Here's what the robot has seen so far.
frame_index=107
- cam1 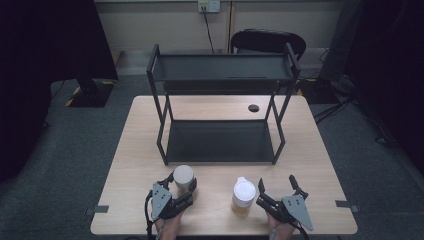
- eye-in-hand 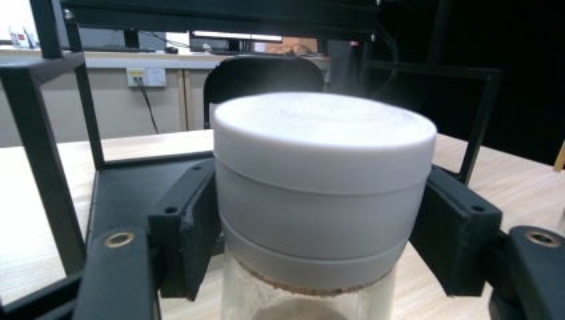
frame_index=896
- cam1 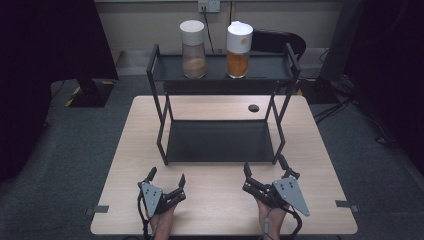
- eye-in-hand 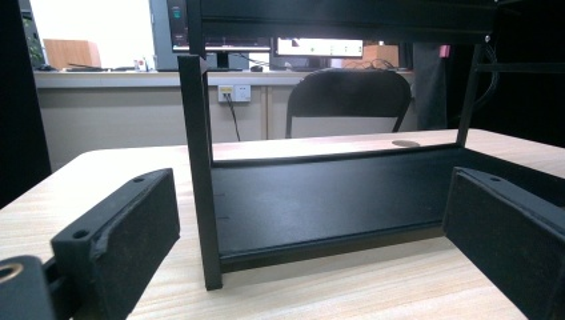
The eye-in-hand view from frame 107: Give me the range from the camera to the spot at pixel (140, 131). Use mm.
1451 millimetres
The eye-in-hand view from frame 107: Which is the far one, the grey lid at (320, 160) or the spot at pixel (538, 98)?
the spot at pixel (538, 98)
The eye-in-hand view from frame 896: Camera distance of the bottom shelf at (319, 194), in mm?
258 millimetres
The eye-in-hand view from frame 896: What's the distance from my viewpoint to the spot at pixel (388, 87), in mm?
961 millimetres
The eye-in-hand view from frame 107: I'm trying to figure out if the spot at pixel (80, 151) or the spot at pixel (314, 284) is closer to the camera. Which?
the spot at pixel (314, 284)
